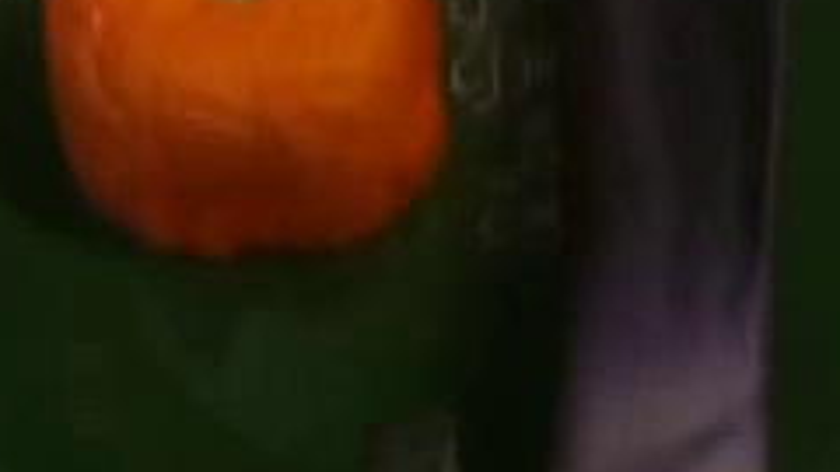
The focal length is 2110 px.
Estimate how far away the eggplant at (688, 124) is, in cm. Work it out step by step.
True span ~ 3.1 cm
Opposite edges: (571, 119), (781, 128)
Apparent span = sqrt((781 - 571)**2 + (128 - 119)**2) = 210 px
Distance from the camera = focal length * true span / apparent span = 2110 * 3.1 / 210 = 31.1 cm
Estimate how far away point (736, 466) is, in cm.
28.2
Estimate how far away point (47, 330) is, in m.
0.316
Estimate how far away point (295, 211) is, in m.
0.311
